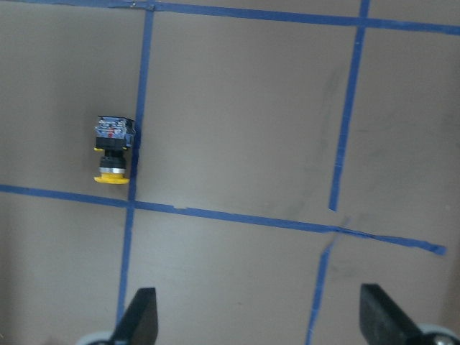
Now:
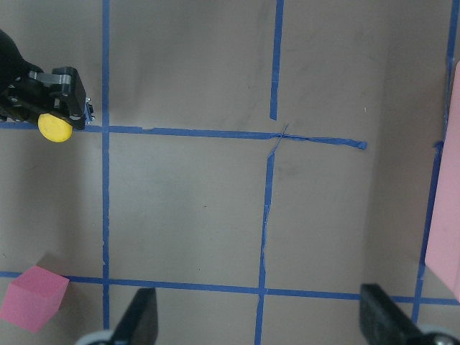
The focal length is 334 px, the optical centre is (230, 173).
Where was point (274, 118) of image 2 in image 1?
[334, 209]
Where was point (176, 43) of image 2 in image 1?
[222, 112]
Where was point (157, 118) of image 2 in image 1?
[191, 197]
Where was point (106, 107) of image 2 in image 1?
[132, 179]
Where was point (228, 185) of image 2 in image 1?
[271, 282]
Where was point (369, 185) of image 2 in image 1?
[443, 298]
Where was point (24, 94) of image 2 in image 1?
moved
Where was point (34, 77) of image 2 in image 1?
moved
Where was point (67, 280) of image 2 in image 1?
out of view
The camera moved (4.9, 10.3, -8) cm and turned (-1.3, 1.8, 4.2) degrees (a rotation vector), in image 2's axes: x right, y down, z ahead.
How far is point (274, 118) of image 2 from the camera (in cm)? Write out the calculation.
Match in image 1: (334, 209)
Lens distortion: small
Corrected for the turn = (334, 209) rotated by (1.3, -1.8, -4.2) degrees = (324, 194)
Disparity in y = 194 - 118 = 76 px
Pixels from centre = 194 - 173 = 21 px
Depth = (focal length · move down - pixels from centre · move ahead) / disparity = (334 · 10.3 - 21 · (-8)) / 76 = (3440.2 - (-168)) / 76 = 3608.2 / 76 = 47.5 cm
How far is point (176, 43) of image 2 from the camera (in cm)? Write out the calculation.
Match in image 1: (222, 112)
Lens distortion: small
Corrected for the turn = (222, 112) rotated by (1.3, -1.8, -4.2) degrees = (207, 105)
Disparity in y = 105 - 43 = 62 px
Pixels from centre = 105 - 173 = -68 px
Depth = (focal length · move down - pixels from centre · move ahead) / disparity = (334 · 10.3 - (-68) · (-8)) / 62 = (3440.2 - 544) / 62 = 2896.2 / 62 = 46.7 cm
